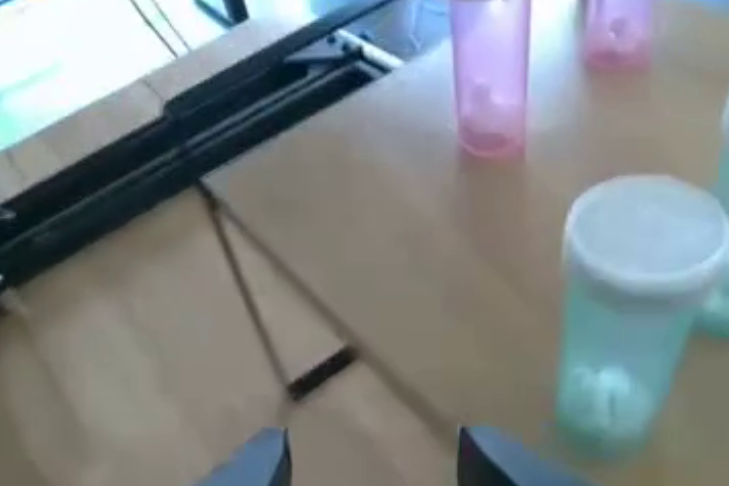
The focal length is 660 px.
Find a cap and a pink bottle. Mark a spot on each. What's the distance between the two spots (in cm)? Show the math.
Cap: pixel (648, 227), depth ≈ 11.2 cm
Pink bottle: pixel (489, 105), depth ≈ 21.2 cm
Difference in the image plane ≈ 5.6 cm
Depth difference = 21.2 − 11.2 = 10.0 cm
Distance = √(difference in the image plane² + depth difference²) = √(5.6² + 10.0²) = 11.5 cm
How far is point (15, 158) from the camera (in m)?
0.566
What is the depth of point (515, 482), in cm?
8.2
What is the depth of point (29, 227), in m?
0.485
